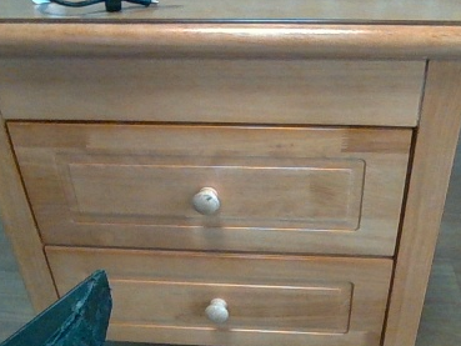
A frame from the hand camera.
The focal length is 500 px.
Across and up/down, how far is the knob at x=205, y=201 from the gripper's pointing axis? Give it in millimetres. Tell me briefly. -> Shift 65 mm to the left and 187 mm down.
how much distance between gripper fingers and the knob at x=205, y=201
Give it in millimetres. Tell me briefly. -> The knob at x=205, y=201 lies roughly 369 mm from the fingertips.
